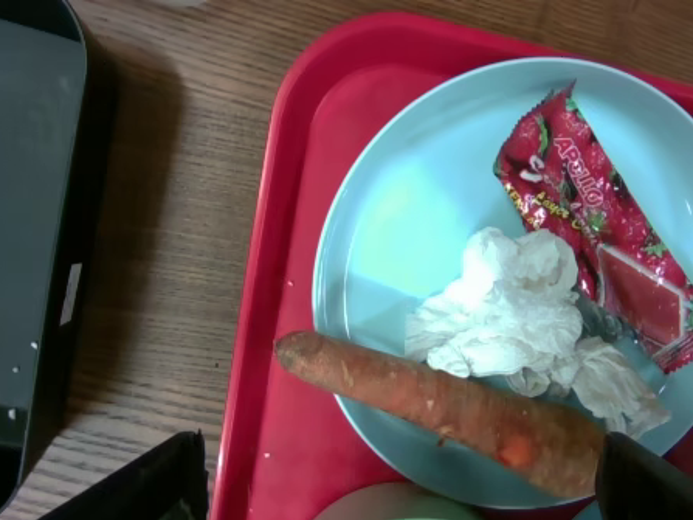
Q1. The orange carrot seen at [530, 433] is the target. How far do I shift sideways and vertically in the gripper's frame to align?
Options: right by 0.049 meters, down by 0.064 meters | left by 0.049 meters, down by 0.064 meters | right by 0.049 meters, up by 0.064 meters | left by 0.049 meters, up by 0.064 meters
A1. right by 0.049 meters, down by 0.064 meters

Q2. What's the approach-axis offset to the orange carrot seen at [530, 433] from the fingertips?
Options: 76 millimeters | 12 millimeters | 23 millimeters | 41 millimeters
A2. 76 millimeters

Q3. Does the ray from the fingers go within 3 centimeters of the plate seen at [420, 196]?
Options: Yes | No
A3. Yes

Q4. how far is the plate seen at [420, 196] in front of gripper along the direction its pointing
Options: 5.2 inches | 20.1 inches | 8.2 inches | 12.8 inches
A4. 5.2 inches

